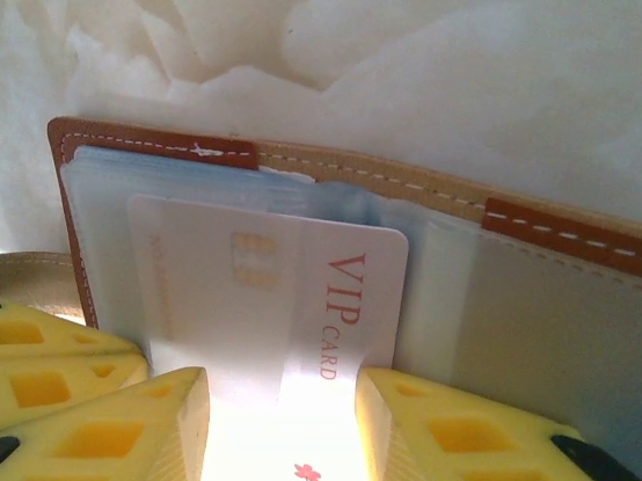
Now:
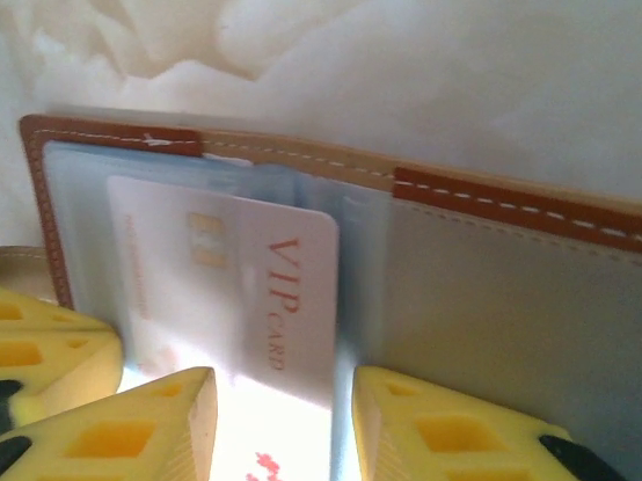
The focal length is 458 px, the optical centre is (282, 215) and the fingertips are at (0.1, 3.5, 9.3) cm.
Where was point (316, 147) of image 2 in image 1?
[391, 167]
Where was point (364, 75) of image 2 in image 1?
[450, 92]
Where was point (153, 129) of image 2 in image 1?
[202, 138]
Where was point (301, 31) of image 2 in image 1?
[380, 40]
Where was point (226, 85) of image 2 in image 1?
[288, 94]
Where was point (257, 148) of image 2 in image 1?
[321, 164]
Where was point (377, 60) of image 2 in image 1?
[466, 76]
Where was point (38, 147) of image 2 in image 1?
[68, 152]
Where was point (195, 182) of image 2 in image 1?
[245, 198]
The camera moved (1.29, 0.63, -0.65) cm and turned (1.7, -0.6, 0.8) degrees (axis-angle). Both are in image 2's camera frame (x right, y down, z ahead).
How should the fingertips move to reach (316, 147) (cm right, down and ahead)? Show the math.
Same point in image 1: (391, 167)
Lens distortion: small
Without the rotation = (391, 167) rotated by (-1.7, 0.6, -0.8) degrees = (395, 179)
Shift in x = 395 − 316 = 79 px
Pixels from centre = 395 − 282 = 113 px
Depth = (focal length × move right − pixels from centre × move ahead) / shift = (458 × 1.29 − 113 × (-0.65)) / 79 = (590.82 − (-73.45)) / 79 = 664.27 / 79 = 8.4 cm
Right of the camera = (x − centre x) × depth / focal length = (316 − 282) × 8.4 / 458 = 0.6 cm
Down from the camera = (y − centre y) × depth / focal length = (147 − 215) × 8.4 / 458 = -1.2 cm
Offset = (right, down, depth) − fingertips = (0.6, -1.2, 8.4) − (0.1, 3.5, 9.3) = (0.5, -4.7, -0.9) cm
Between the fingers? no
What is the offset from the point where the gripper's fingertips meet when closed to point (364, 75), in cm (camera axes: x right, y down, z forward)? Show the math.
Same point in image 1: (450, 92)
Lens distortion: small
Without the rotation = (450, 92) rotated by (-1.7, 0.6, -0.8) degrees = (453, 104)
Shift in x = 453 − 364 = 89 px
Pixels from centre = 453 − 282 = 171 px
Depth = (focal length × move right − pixels from centre × move ahead) / shift = (458 × 1.29 − 171 × (-0.65)) / 89 = (590.82 − (-111.15)) / 89 = 701.97 / 89 = 7.9 cm
Right of the camera = (x − centre x) × depth / focal length = (364 − 282) × 7.9 / 458 = 1.4 cm
Down from the camera = (y − centre y) × depth / focal length = (75 − 215) × 7.9 / 458 = -2.4 cm
Offset = (right, down, depth) − fingertips = (1.4, -2.4, 7.9) − (0.1, 3.5, 9.3) = (1.3, -5.9, -1.4) cm
Between the fingers? no
